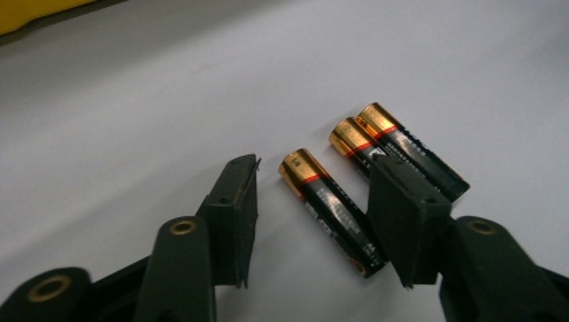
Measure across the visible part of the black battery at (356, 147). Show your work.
Actual size ~ 1.2 cm
Opposite edges: (347, 157), (369, 135)
Apparent size = sqrt((369 - 347)**2 + (157 - 135)**2) = 31 px
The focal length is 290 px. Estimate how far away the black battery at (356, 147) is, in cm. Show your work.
Depth = focal length * actual size / apparent size = 290 * 1.2 / 31 = 11.2 cm
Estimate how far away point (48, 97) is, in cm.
12.8
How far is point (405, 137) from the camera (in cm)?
11.6
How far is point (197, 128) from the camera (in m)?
0.12
